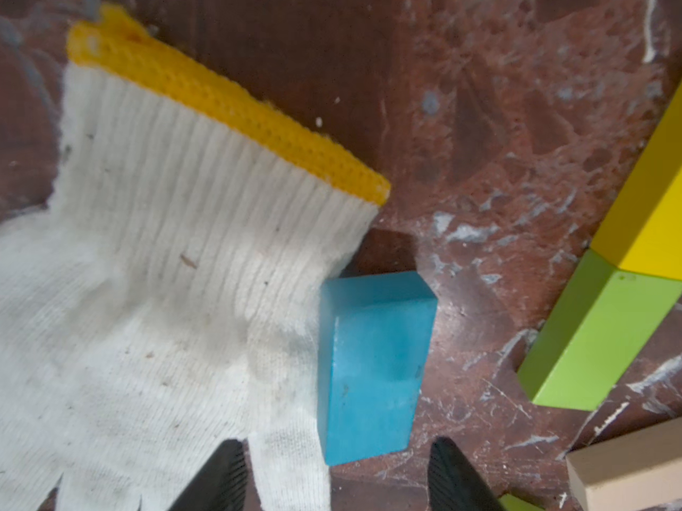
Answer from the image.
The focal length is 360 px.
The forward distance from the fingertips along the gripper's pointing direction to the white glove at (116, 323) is 0.018m.
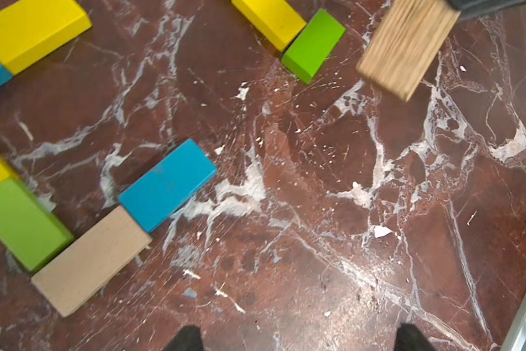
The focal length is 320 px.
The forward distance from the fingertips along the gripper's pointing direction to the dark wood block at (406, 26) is 0.095m.
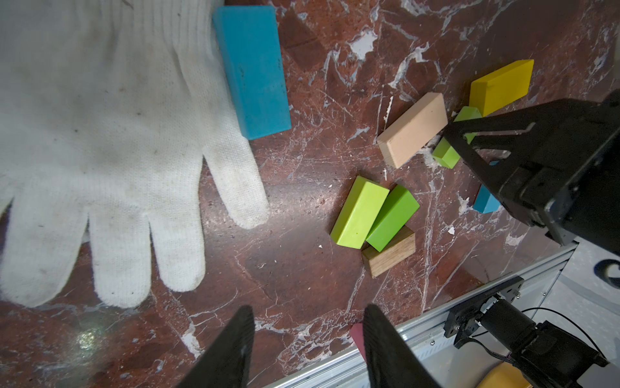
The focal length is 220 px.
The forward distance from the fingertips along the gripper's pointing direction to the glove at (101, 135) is 0.050m.
